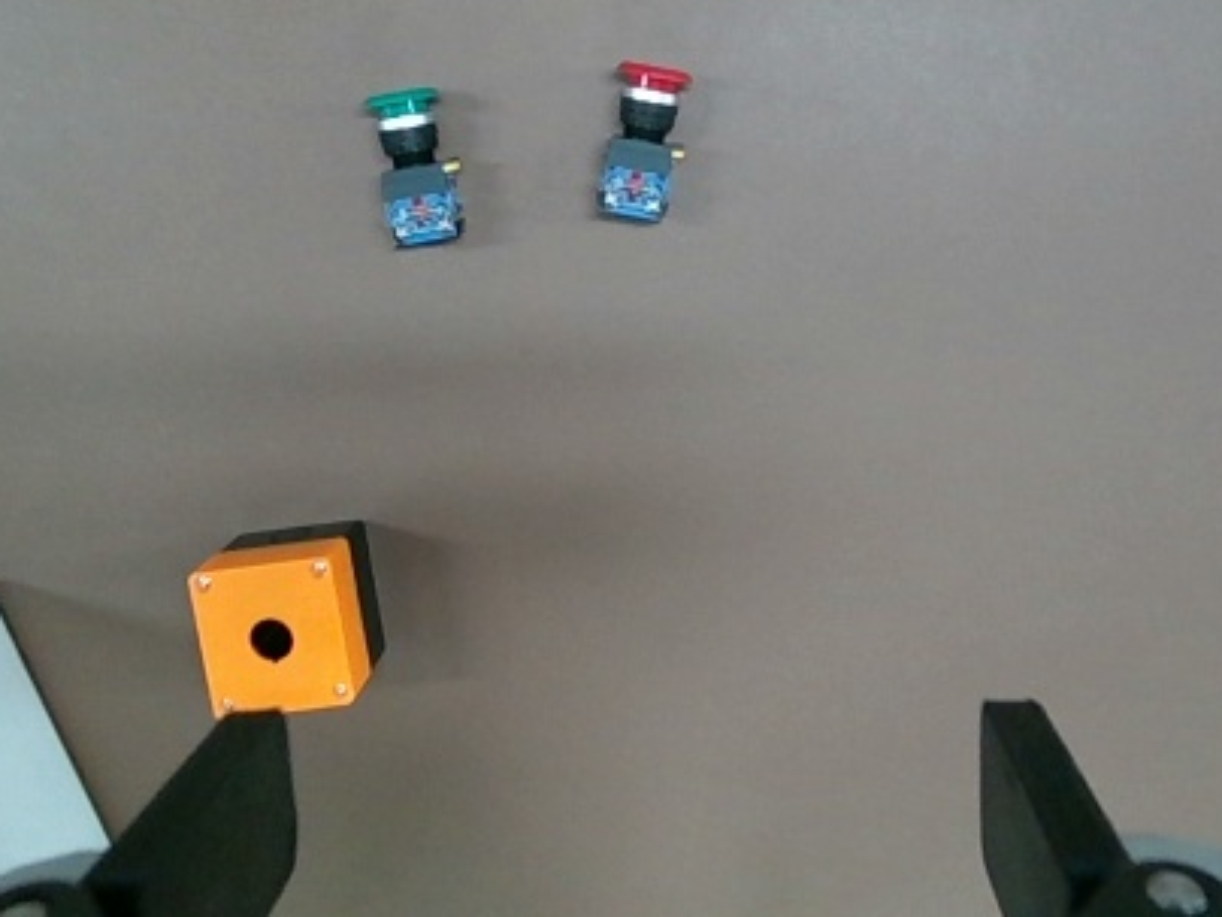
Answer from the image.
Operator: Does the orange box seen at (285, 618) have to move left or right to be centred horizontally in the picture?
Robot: right
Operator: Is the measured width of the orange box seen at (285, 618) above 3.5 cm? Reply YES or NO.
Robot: YES
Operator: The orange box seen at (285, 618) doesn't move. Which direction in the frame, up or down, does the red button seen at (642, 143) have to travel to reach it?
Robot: down
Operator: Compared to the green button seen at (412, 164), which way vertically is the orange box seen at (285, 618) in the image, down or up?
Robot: down
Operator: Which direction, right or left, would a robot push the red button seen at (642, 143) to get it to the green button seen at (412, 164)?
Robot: left
